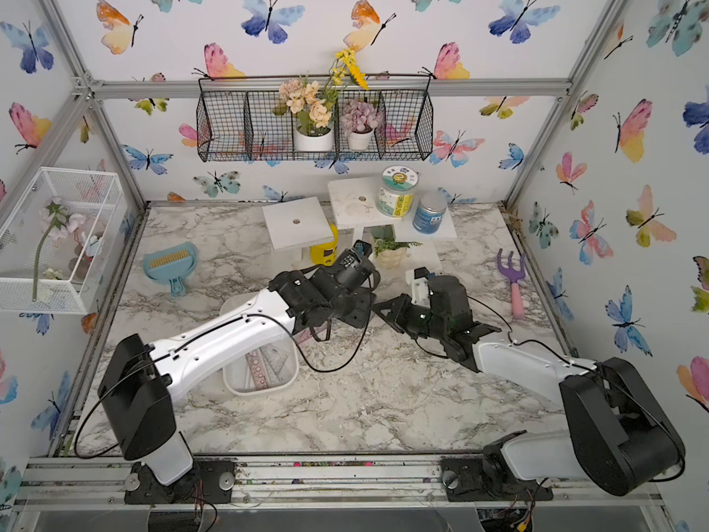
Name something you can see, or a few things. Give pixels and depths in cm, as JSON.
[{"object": "pink straight ruler", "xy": [258, 364], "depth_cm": 90.4}, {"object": "green lid jar", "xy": [395, 196], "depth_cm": 84.1}, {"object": "blue lid jar", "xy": [427, 218], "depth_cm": 90.4}, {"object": "teal dustpan brush", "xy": [169, 266], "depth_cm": 106.4}, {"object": "aluminium base rail", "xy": [330, 481], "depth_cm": 76.3}]
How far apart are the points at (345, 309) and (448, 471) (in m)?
0.41
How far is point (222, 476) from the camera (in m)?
0.76
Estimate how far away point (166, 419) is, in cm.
44.4
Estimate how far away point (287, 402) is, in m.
0.85
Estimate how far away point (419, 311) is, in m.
0.78
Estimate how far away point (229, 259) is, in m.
1.11
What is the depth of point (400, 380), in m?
0.88
